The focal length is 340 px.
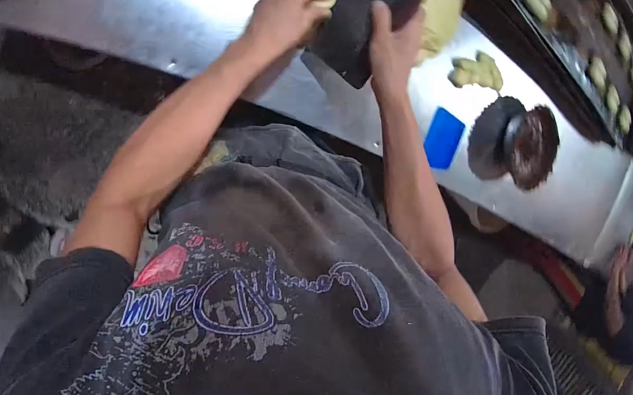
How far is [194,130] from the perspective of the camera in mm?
326

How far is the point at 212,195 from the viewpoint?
324 mm

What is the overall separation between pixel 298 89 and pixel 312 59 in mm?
58

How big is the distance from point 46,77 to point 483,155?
160.0 cm

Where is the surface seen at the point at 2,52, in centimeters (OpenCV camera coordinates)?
(-135.5, -64.1, 88.3)

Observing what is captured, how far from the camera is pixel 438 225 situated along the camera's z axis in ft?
1.309

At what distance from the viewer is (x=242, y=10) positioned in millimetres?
489

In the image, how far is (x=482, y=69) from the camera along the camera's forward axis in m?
0.622

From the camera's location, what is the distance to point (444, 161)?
2.315ft

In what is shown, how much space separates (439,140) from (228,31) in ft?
1.542

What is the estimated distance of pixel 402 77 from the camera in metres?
0.400

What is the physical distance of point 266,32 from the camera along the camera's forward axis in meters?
0.353

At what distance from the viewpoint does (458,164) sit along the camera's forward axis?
72.1cm

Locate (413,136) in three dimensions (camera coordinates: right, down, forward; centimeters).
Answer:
(12.5, -7.5, 41.1)

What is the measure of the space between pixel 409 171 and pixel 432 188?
0.123ft

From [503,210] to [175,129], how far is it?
2.751 ft

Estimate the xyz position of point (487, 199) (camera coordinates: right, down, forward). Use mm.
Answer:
(442, 10, 785)
